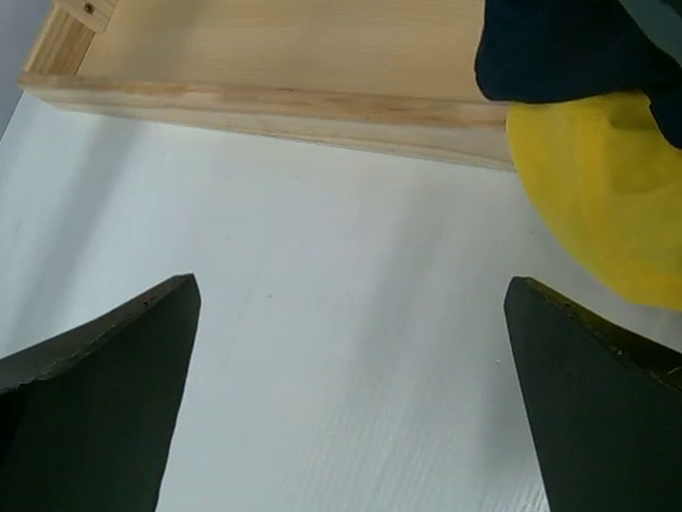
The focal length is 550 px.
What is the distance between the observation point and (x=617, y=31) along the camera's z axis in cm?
18.9

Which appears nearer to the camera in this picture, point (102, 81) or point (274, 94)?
point (274, 94)

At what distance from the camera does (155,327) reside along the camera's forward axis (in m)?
0.126

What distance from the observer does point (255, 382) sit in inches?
14.76

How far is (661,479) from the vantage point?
3.00 inches

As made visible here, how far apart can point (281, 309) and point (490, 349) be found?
0.154m

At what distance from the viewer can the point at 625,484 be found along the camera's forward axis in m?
0.087

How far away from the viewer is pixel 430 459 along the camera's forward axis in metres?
0.293

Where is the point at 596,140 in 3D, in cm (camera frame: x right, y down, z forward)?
(9.3, -4.2, 19.7)

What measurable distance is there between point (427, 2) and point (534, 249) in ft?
0.723

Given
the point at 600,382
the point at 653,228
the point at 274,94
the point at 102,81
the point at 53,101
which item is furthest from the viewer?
the point at 53,101

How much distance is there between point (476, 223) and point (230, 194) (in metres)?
0.218

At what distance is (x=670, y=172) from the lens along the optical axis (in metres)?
0.184

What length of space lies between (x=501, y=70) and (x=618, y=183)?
0.067 m

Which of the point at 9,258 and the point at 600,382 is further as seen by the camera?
the point at 9,258

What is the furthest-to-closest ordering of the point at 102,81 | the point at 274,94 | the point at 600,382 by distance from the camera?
the point at 102,81
the point at 274,94
the point at 600,382

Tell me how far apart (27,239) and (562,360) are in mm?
634

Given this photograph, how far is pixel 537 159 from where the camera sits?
8.47 inches

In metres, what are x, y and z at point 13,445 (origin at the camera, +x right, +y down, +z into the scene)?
(-0.046, 0.026, 0.075)

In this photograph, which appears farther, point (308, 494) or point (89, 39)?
point (89, 39)

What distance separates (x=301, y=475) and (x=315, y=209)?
7.22 inches

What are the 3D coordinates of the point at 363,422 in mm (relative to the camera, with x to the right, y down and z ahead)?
(13, 99, 322)

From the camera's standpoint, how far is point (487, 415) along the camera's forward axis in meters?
0.286
